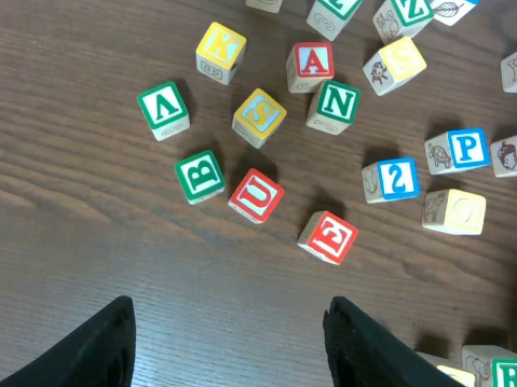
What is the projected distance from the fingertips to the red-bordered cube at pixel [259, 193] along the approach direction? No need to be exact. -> 6 in.
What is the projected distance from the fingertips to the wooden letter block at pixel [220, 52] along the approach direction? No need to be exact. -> 9 in.
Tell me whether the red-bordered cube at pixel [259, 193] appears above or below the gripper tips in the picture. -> The red-bordered cube at pixel [259, 193] appears above the gripper tips in the picture.
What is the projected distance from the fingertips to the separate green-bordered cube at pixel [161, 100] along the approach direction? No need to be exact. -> 8 in.
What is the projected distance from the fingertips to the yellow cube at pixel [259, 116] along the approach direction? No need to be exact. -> 8 in.
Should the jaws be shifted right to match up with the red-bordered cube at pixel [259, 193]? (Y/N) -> Y.
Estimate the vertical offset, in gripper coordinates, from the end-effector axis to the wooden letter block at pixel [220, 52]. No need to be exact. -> It's 2 in up.
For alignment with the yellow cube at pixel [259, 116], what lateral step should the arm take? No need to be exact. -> Probably 1 in right.
